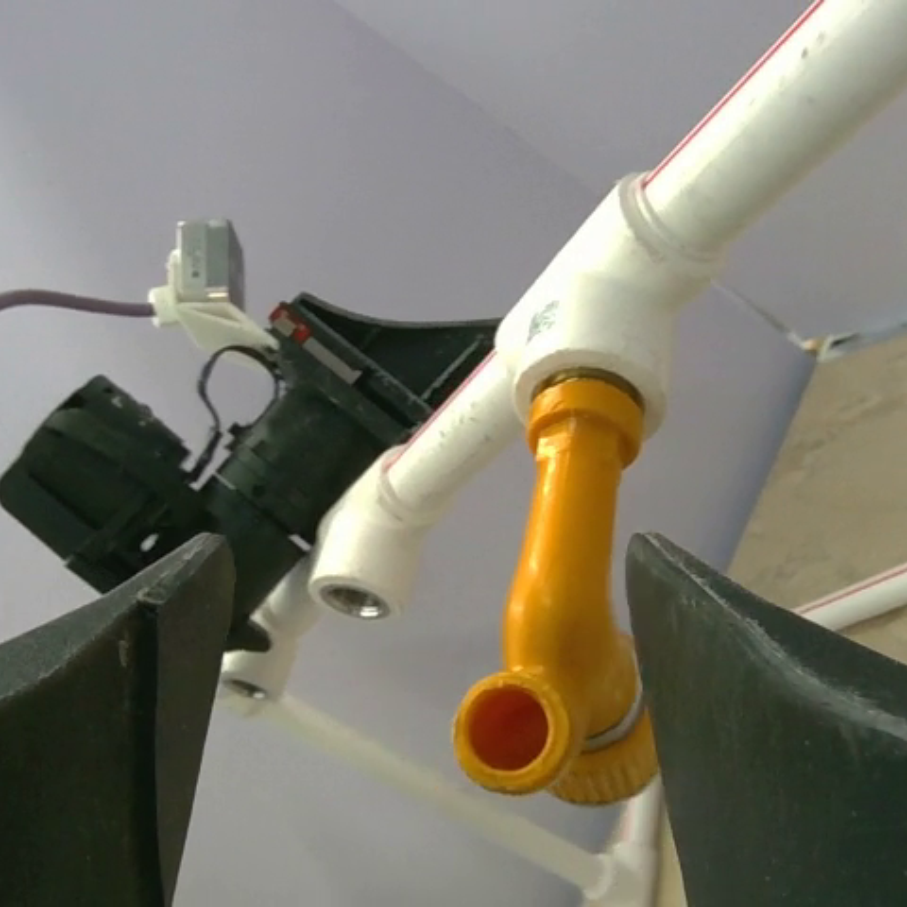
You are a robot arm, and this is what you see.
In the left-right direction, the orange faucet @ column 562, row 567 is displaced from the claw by 0.026 meters right.
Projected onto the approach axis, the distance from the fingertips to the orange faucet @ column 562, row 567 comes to 0.006 meters.
